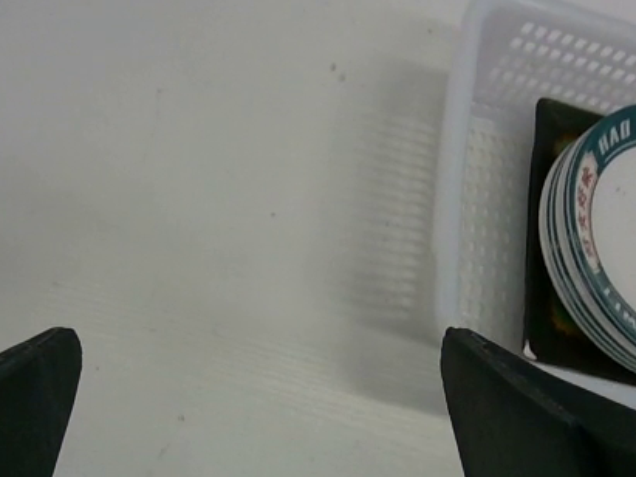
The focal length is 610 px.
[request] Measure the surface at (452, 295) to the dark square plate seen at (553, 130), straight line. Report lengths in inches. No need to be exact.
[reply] 8 inches
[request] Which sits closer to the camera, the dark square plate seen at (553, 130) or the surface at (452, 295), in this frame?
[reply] the surface at (452, 295)
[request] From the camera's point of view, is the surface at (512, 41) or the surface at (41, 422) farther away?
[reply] the surface at (512, 41)
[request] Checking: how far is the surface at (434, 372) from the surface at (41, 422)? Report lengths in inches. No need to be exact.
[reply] 13 inches
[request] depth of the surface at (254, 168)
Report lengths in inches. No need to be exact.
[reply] 17 inches
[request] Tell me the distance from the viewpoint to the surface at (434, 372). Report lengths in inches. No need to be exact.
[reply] 17 inches
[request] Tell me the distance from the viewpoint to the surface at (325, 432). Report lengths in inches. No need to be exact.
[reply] 15 inches
